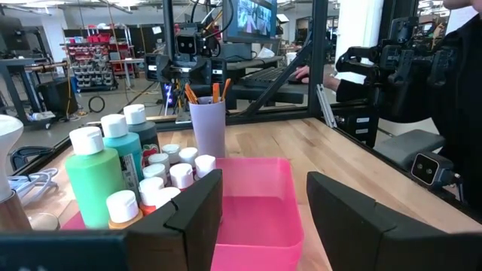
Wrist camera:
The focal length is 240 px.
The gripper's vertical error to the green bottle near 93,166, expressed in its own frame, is 46 mm down.
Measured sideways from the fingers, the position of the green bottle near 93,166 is 150 mm left.
